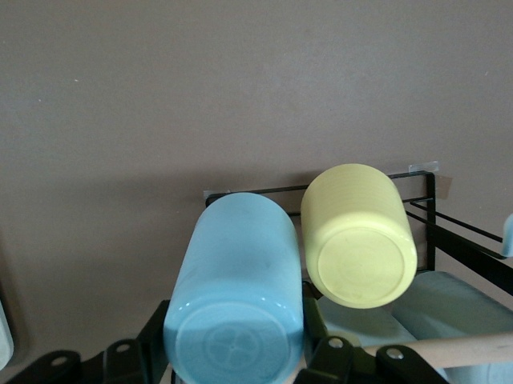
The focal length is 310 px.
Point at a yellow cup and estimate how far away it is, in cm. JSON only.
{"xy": [361, 240], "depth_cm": 15.7}
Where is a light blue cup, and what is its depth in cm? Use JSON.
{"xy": [236, 289], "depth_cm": 11.7}
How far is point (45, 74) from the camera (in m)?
0.285
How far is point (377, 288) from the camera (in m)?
0.163
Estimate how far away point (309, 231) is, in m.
0.174
